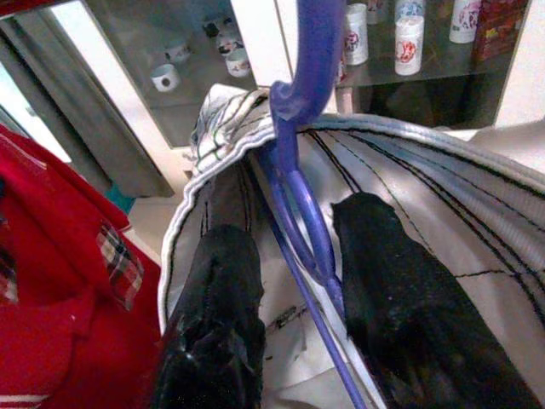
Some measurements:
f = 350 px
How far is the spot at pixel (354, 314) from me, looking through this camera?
It's 72mm away.
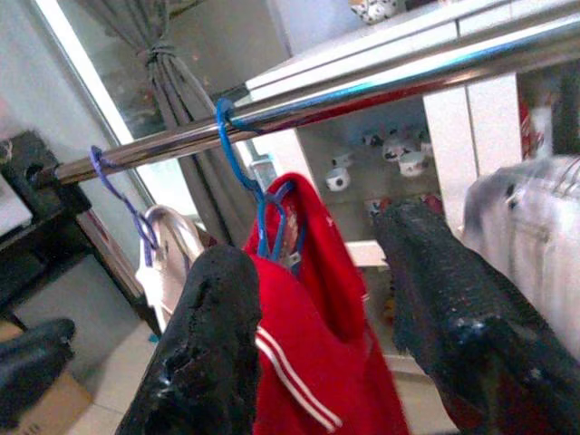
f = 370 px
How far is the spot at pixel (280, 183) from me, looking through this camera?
It's 330mm away.
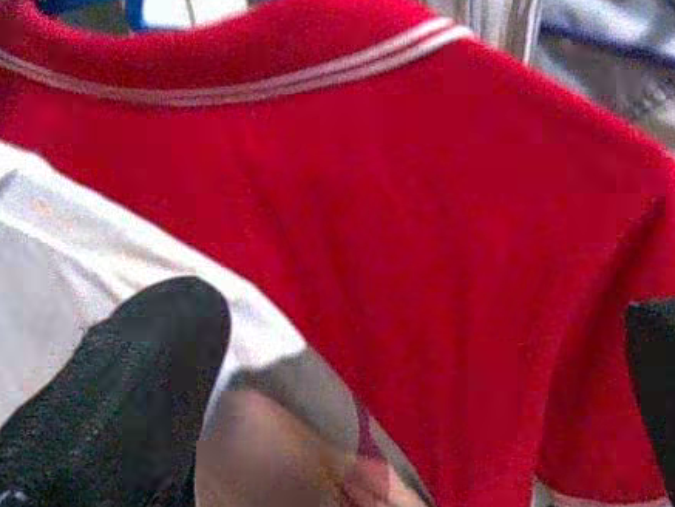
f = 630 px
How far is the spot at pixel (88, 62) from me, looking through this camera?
It's 251mm away.
